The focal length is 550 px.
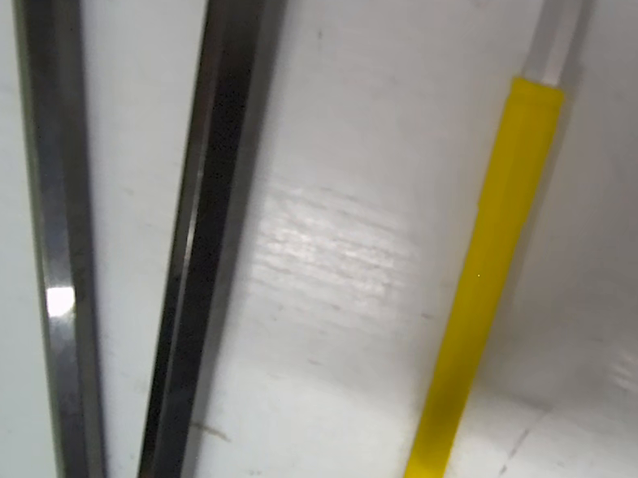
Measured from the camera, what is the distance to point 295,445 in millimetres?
133

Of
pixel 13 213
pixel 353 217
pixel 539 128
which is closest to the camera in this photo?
pixel 539 128

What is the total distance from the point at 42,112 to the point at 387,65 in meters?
0.066

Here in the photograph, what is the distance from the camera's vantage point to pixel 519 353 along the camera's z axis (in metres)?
0.108

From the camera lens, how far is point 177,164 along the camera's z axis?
0.118 meters

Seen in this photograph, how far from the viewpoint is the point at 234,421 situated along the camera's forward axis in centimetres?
13.6

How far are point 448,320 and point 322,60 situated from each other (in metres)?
0.054

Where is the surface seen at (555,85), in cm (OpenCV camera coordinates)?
(4.1, -2.5, 8.8)

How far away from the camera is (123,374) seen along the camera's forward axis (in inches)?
5.53

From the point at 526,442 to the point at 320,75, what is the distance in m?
0.084

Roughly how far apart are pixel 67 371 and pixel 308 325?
2.18 inches

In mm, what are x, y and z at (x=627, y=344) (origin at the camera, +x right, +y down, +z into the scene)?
(62, 20, 100)

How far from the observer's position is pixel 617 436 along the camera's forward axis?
0.349ft

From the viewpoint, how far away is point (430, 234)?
0.106m

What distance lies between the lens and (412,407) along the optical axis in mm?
120

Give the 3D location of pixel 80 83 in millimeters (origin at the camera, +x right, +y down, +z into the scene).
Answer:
(-44, -28, 118)

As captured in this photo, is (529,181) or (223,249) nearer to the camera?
(529,181)

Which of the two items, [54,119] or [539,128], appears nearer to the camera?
[539,128]

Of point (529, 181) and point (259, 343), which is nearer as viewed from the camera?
point (529, 181)

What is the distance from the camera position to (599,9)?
0.083 metres

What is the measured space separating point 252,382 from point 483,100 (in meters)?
0.078

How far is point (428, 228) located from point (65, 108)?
0.073 meters

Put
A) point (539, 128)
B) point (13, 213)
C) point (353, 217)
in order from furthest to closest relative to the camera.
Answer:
point (13, 213) → point (353, 217) → point (539, 128)
